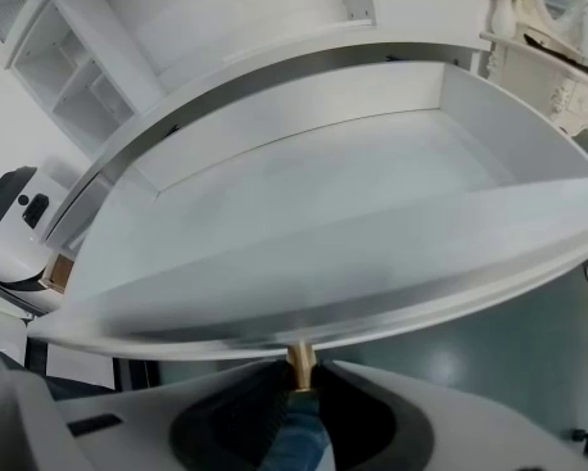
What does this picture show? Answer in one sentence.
A black-fingered gripper is at the brass-coloured handle of an open, empty white drawer.
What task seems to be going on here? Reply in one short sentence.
The gripper seems to be opening or closing a drawer by its handle.
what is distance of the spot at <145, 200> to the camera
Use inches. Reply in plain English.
The photo places the spot at <145, 200> at a depth of 12.7 inches.
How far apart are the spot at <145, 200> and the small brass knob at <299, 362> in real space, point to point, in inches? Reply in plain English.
The real-world distance between the spot at <145, 200> and the small brass knob at <299, 362> is approximately 15.4 inches.
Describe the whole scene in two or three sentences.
A wide-angle view looks down on a white drawer that is pulled open and has nothing in it, with dark gripper fingers at its brass-coloured handle. White shelving stands at the upper left, and an ornate white piece of furniture is at the upper right. The floor below is a smooth grey-green.
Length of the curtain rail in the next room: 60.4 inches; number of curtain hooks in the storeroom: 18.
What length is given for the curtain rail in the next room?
60.4 inches
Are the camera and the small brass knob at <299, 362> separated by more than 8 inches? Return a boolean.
false
